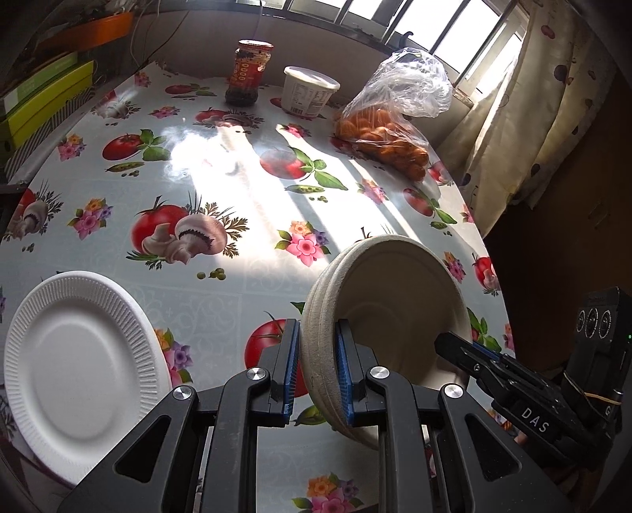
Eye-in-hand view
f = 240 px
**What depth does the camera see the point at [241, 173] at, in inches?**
Depth: 11.1 inches.

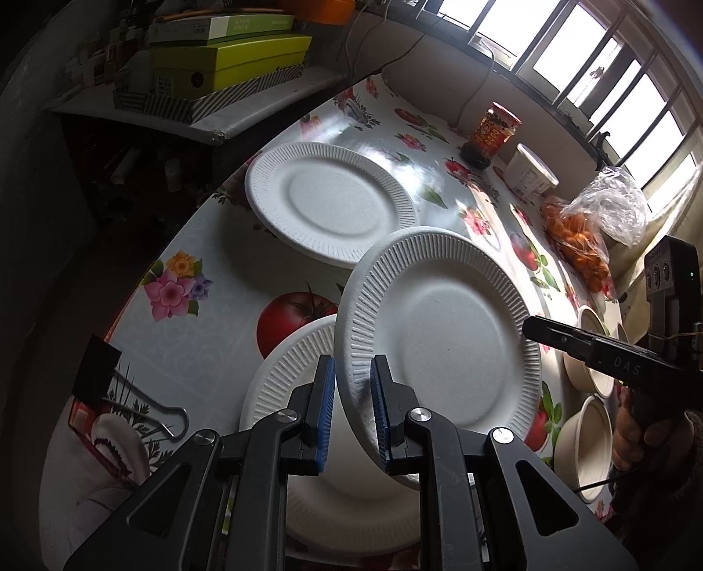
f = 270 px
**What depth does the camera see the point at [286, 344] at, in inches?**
Depth: 6.3 inches.

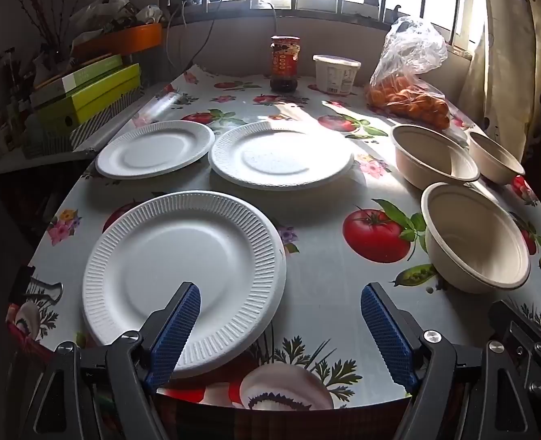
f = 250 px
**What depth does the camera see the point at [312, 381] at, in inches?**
Depth: 5.2 inches.

